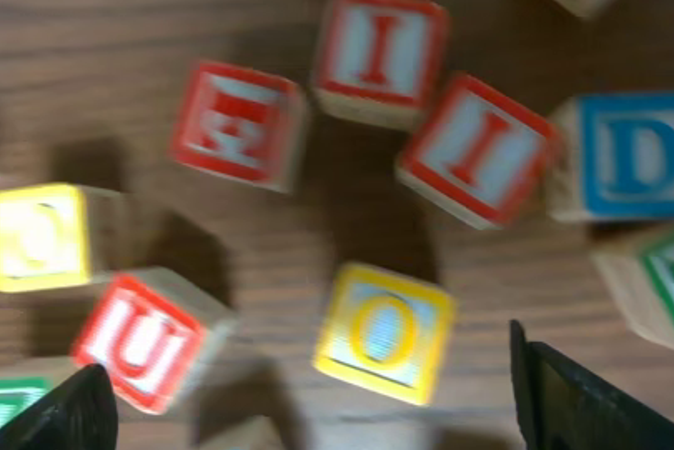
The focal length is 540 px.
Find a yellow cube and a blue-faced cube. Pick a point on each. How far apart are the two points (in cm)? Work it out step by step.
Yellow cube: at (385, 329), depth ≈ 14.1 cm
Blue-faced cube: at (633, 174), depth ≈ 13.3 cm
Gap across the image ≈ 7.3 cm
Depth gap = 14.1 - 13.3 = 0.8 cm
Straight-line distance = √(gap across the image² + depth gap²) = √(7.3² + 0.8²) = 7.3 cm
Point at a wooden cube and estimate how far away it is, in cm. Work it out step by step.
Pixel: (385, 29)
Edge pixels: (319, 46), (436, 70)
Size in pixels = √((436 - 319)² + (70 - 46)²) = 119 px
Physical size ≈ 3.3 cm
Depth = focal length · physical size / size in pixels = 540 · 3.3 / 119 = 15.0 cm
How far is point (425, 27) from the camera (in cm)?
14.5
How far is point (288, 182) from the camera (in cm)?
16.6
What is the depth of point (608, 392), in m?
0.074
